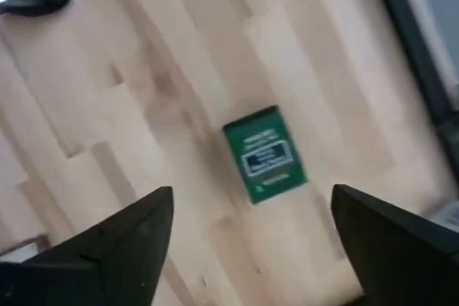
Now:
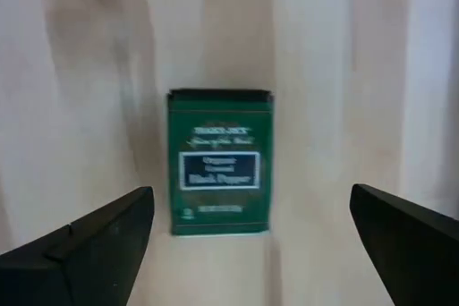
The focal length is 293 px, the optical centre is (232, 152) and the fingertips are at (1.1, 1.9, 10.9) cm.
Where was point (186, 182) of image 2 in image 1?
[250, 170]
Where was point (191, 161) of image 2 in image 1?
[249, 158]
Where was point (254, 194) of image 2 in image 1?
[292, 164]
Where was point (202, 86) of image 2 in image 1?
[238, 117]
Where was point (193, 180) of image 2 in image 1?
[254, 168]
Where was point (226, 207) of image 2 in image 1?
[279, 176]
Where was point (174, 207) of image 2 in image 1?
[249, 187]
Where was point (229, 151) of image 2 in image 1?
[267, 145]
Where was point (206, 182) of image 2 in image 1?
[261, 166]
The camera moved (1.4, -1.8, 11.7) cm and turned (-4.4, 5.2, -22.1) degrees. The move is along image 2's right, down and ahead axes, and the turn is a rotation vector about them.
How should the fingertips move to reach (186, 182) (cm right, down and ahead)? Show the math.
In image 1: (250, 170)
Lens distortion: small
Without the rotation = (250, 170) rotated by (4.4, -5.2, 22.1) degrees = (220, 148)
Parallax in x = 220 - 186 = 34 px
Pixels from centre = 220 - 232 = -12 px
Depth = (focal length * move right - pixels from centre * move ahead) / parallax = (293 * 1.4 - (-12) * 11.7) / 34 = (410.2 - (-140.4)) / 34 = 550.6 / 34 = 16.2 cm
Right of the camera = (x - centre x) * depth / focal length = (186 - 232) * 16.2 / 293 = -2.5 cm
Down from the camera = (y - centre y) * depth / focal length = (182 - 152) * 16.2 / 293 = 1.7 cm
Offset = (right, down, depth) - fingertips = (-2.5, 1.7, 16.2) - (1.1, 1.9, 10.9) = (-3.6, -0.2, 5.3) cm
Between the fingers? no
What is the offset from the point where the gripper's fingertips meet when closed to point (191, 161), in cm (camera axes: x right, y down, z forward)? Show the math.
In image 1: (249, 158)
Lens distortion: small
Without the rotation = (249, 158) rotated by (4.4, -5.2, 22.1) degrees = (224, 137)
Parallax in x = 224 - 191 = 33 px
Pixels from centre = 224 - 232 = -8 px
Depth = (focal length * move right - pixels from centre * move ahead) / parallax = (293 * 1.4 - (-8) * 11.7) / 33 = (410.2 - (-93.6)) / 33 = 503.8 / 33 = 15.3 cm
Right of the camera = (x - centre x) * depth / focal length = (191 - 232) * 15.3 / 293 = -2.1 cm
Down from the camera = (y - centre y) * depth / focal length = (161 - 152) * 15.3 / 293 = 0.5 cm
Offset = (right, down, depth) - fingertips = (-2.1, 0.5, 15.3) - (1.1, 1.9, 10.9) = (-3.2, -1.4, 4.4) cm
Between the fingers? no
